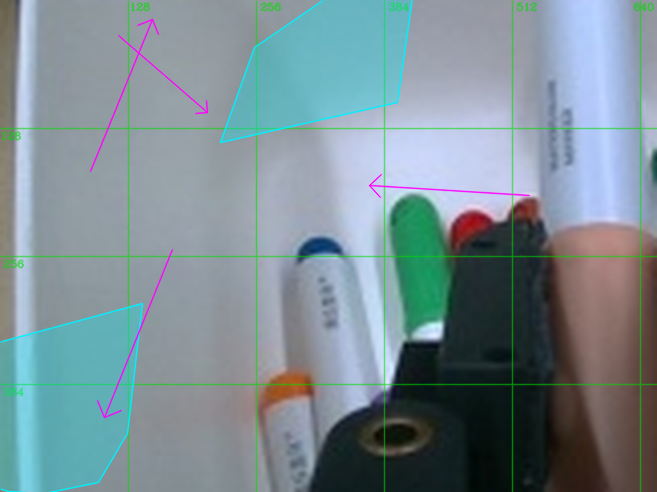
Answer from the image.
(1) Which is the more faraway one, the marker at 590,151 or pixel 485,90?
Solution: My answer is pixel 485,90.
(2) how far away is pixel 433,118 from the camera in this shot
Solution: Around 29.5 cm.
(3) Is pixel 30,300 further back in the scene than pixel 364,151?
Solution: No
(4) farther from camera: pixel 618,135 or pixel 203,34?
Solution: Probably pixel 203,34.
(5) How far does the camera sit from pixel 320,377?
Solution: Roughly 24.6 cm from the viewpoint.
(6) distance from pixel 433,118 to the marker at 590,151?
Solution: It comes to 19.8 cm.
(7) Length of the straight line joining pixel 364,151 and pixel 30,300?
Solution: It's about 19.0 cm.
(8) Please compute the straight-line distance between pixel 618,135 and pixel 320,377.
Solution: Roughly 15.7 cm in a straight line.
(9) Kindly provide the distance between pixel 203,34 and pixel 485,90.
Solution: ~9.9 cm
